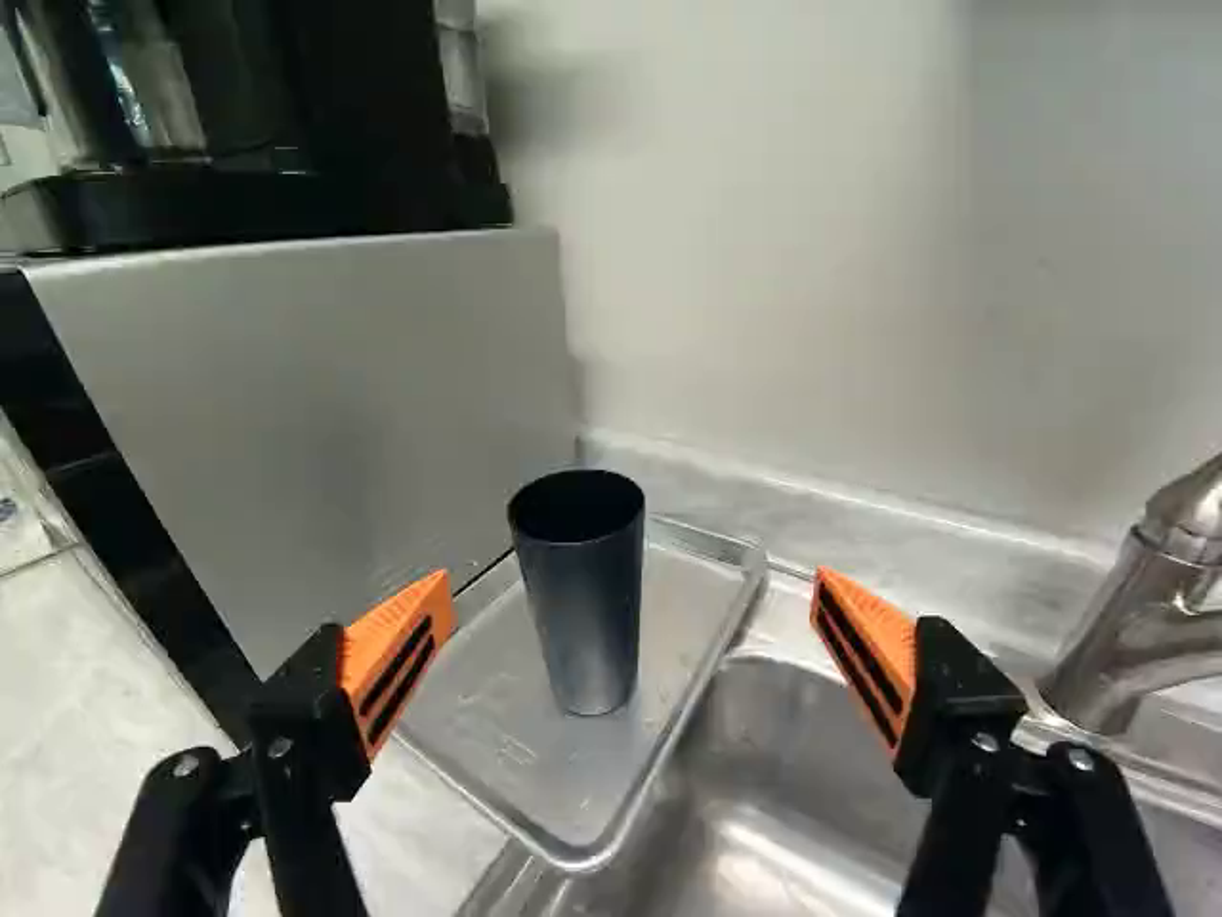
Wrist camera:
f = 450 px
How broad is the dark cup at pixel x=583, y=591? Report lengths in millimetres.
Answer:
It's about 74 mm across.
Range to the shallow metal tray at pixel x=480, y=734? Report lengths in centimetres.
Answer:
33.7 cm from the camera.
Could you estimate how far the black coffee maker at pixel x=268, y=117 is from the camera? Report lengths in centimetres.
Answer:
I'd say 24.6 cm.
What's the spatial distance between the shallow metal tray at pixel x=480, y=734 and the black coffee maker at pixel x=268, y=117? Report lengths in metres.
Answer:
0.414 m
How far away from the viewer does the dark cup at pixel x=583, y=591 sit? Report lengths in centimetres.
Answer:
Looks like 27.4 cm.
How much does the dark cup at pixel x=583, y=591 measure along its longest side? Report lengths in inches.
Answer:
Looks like 7.3 in.
